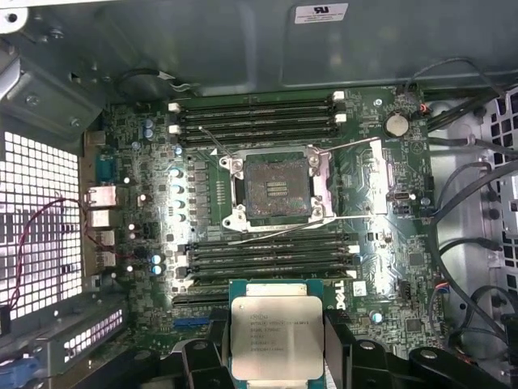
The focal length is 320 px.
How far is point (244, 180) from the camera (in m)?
0.294
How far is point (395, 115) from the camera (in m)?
0.292
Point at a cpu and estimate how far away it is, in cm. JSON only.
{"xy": [276, 337], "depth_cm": 14.3}
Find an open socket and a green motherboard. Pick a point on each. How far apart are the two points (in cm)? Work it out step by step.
Open socket: at (275, 190), depth ≈ 29.3 cm
Green motherboard: at (381, 187), depth ≈ 29.3 cm
Gap across the image ≈ 9.8 cm
Depth gap = 29.3 - 29.3 = 0.0 cm
Total distance = sqrt(gap across the image^2 + depth gap^2) = sqrt(9.8^2 + 0.0^2) = 9.8 cm
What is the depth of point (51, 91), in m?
0.197
